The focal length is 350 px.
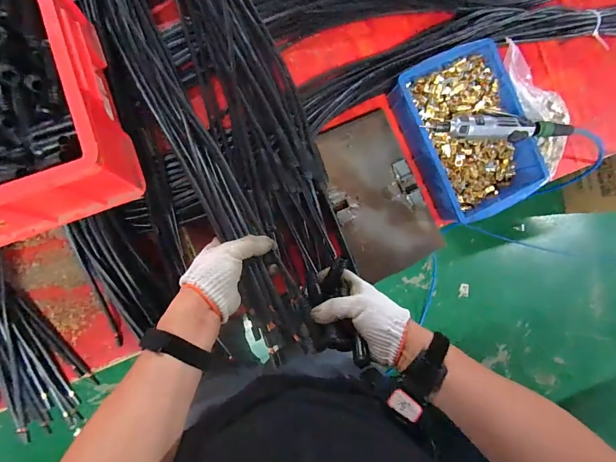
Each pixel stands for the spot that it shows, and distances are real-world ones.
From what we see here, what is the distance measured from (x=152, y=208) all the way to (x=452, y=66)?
0.583 m

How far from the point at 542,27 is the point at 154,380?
0.912 m

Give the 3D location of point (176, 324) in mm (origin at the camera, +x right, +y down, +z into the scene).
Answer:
(-149, 106, 401)

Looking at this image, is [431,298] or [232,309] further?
[431,298]

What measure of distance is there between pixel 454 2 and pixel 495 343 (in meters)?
1.486

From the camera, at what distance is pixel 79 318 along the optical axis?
0.595 meters

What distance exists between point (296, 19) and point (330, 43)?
0.075 metres

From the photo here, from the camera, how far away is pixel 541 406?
1.291ft

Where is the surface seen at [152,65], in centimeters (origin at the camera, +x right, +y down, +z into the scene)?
(-24.8, -26.4, 56.3)

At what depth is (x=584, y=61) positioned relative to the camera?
2.509ft

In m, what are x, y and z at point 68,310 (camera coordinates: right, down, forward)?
(-0.402, 0.134, 0.592)

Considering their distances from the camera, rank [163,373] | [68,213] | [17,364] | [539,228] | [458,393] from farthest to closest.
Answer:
[539,228], [17,364], [68,213], [458,393], [163,373]

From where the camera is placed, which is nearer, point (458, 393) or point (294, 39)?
point (458, 393)

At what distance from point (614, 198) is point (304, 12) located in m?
1.573

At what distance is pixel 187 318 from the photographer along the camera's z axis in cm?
40.8

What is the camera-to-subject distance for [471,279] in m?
1.617

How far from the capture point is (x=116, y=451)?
0.319 metres

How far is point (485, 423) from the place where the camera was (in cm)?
40.3

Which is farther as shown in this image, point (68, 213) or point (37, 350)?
point (37, 350)

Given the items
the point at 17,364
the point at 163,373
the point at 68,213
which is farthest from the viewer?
the point at 17,364

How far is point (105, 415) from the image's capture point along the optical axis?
0.336 metres

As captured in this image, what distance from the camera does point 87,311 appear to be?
59.6 centimetres

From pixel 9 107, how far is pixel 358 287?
492mm
